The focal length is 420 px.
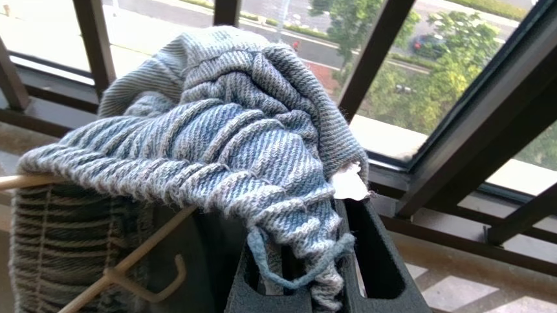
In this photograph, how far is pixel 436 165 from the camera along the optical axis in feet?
1.562

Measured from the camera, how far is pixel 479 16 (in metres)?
0.365

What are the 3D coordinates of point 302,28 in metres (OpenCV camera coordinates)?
(0.022, -0.118, 0.396)

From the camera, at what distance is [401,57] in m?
0.413

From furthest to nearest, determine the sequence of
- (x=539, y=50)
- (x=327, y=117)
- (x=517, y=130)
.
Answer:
(x=517, y=130) > (x=539, y=50) > (x=327, y=117)

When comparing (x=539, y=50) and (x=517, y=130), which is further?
(x=517, y=130)

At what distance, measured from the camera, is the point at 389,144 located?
0.540 meters

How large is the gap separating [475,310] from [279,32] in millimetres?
450

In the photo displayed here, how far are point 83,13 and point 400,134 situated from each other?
0.367m

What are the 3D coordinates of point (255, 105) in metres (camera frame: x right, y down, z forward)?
(-0.005, -0.012, 0.102)

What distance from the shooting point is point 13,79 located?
49.9cm

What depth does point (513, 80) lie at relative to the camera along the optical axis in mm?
368

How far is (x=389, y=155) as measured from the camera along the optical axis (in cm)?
56.3

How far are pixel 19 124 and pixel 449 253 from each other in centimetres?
61.3

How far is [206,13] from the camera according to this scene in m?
0.399

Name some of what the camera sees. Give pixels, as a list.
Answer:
- ribbed waistband (220,124)

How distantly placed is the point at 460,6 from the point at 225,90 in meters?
0.326

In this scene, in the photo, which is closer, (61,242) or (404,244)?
(61,242)
